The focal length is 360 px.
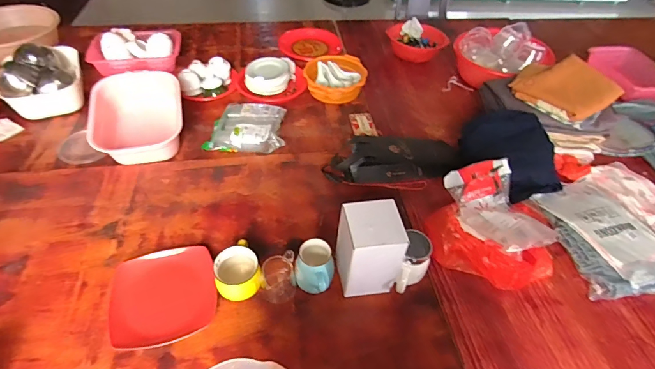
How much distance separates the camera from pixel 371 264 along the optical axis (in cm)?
68.7

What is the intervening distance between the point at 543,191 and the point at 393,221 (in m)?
0.548

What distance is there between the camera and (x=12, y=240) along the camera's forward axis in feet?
2.802

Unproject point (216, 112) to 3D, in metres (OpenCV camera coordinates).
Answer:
(-0.379, -0.247, 1.239)

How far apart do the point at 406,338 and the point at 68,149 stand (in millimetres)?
1065

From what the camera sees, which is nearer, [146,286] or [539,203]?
[146,286]

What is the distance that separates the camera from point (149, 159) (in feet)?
3.398

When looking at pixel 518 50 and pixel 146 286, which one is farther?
pixel 518 50

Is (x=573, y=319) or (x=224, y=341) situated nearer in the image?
(x=224, y=341)

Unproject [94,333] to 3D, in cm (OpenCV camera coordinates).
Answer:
(-46.6, 29.9, 72.9)

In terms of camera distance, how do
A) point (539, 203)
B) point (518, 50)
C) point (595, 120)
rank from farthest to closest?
point (518, 50)
point (595, 120)
point (539, 203)

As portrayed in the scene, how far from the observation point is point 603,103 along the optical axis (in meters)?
1.075

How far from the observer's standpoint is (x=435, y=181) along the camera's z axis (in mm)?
1023

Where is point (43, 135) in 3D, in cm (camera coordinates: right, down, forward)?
(-87.4, -15.0, 112.1)

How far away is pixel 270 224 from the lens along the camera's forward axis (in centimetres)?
90.2

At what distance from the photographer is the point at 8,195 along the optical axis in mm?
943

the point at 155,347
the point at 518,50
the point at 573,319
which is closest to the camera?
the point at 155,347

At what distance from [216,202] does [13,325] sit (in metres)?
0.468

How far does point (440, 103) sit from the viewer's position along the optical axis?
4.383 ft

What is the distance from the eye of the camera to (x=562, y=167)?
105.6 centimetres

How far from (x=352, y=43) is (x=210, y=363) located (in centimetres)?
133.4

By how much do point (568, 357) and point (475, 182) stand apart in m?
0.410

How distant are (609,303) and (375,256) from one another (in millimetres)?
577
